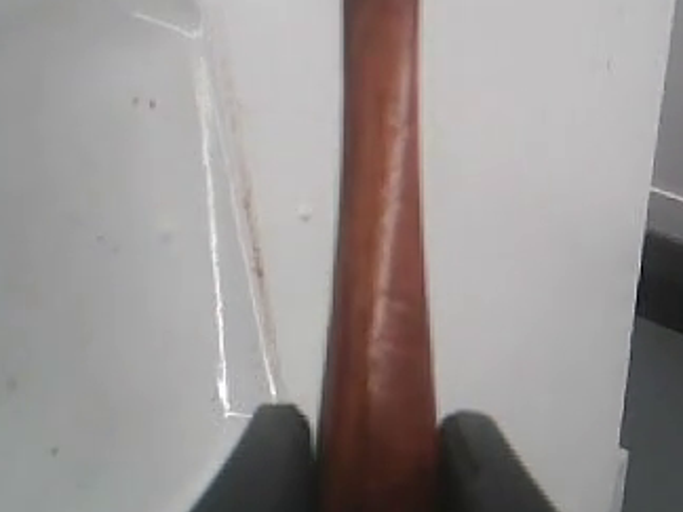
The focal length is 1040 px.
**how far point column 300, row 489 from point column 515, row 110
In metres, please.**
0.362

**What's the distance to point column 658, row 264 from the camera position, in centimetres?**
118.4

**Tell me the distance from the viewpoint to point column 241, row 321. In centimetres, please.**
32.7

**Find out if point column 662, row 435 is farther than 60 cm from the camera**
yes

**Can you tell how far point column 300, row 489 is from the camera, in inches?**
4.1

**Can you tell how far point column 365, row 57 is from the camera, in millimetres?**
110

